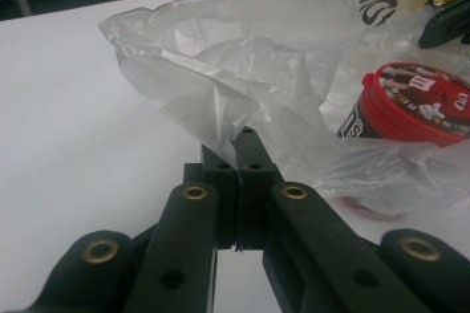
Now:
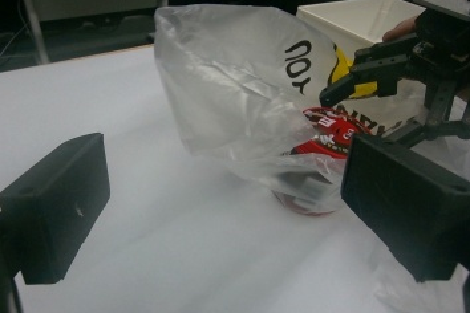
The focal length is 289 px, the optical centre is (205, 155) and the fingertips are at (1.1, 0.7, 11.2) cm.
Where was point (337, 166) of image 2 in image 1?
[446, 159]
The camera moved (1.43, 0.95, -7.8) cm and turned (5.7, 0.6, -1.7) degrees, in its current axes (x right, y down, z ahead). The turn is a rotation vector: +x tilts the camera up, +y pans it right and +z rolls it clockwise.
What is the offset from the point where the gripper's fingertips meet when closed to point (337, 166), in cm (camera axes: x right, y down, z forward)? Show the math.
Same point in image 1: (446, 159)
Lens distortion: small
With the camera's turn undone = (446, 159) rotated by (-5.7, -0.6, 1.7) degrees = (442, 195)
Disparity in x = 442 − 337 = 105 px
Pixels from centre = 442 − 205 = 237 px
Depth = (focal length × move right − pixels from centre × move ahead) / disparity = (289 × 1.43 − 237 × (-7.8)) / 105 = (413.27 − (-1848.6)) / 105 = 2261.87 / 105 = 21.5 cm
Right of the camera = (x − centre x) × depth / focal length = (337 − 205) × 21.5 / 289 = 9.8 cm
Down from the camera = (y − centre y) × depth / focal length = (166 − 155) × 21.5 / 289 = 0.8 cm
Offset = (right, down, depth) − fingertips = (9.8, 0.8, 21.5) − (1.1, 0.7, 11.2) = (8.7, 0.1, 10.3) cm
Between the fingers? no
